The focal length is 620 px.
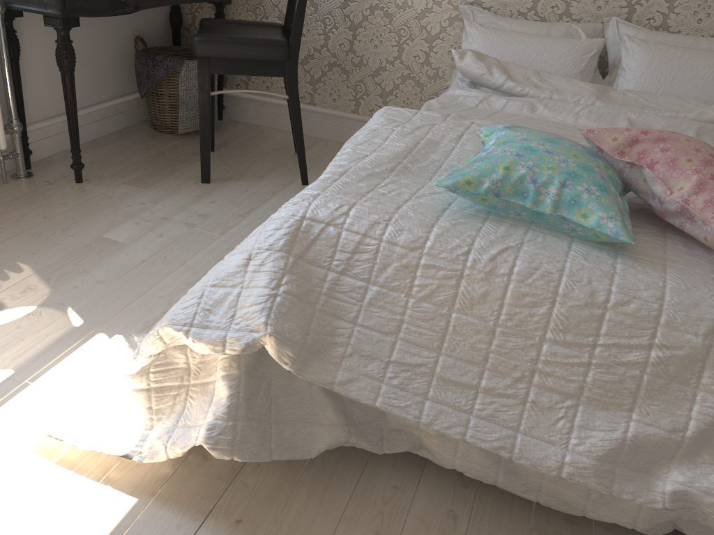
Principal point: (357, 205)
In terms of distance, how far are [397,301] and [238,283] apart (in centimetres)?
30

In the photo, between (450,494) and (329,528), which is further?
(450,494)

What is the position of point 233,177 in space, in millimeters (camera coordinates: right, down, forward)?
(-514, -118, 2571)

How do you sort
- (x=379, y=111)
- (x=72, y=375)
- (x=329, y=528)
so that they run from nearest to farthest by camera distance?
(x=329, y=528) → (x=72, y=375) → (x=379, y=111)

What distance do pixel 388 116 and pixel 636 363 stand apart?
91 centimetres

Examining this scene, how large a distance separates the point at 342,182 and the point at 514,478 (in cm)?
66

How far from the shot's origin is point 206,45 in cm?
223

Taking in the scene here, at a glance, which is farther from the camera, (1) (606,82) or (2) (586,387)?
(1) (606,82)

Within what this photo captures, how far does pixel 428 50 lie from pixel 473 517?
2.08 m

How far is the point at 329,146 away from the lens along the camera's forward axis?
9.93 feet

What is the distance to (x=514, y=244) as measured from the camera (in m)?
1.13

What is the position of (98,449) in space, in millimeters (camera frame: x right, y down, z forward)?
(-493, 466, 1173)

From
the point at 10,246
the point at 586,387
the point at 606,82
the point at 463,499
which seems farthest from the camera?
the point at 606,82

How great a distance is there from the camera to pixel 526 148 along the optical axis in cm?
122

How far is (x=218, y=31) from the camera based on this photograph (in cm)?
245

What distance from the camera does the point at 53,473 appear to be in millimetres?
1179

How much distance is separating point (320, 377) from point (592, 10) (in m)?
2.05

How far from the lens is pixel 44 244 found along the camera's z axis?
76.6 inches

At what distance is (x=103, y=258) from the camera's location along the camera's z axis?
1900 mm

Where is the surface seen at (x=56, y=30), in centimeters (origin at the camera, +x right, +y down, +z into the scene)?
(-104, -61, 213)

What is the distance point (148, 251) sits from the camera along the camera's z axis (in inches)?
77.2

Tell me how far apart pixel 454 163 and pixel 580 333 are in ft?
1.81

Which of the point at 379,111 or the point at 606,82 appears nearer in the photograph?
the point at 379,111
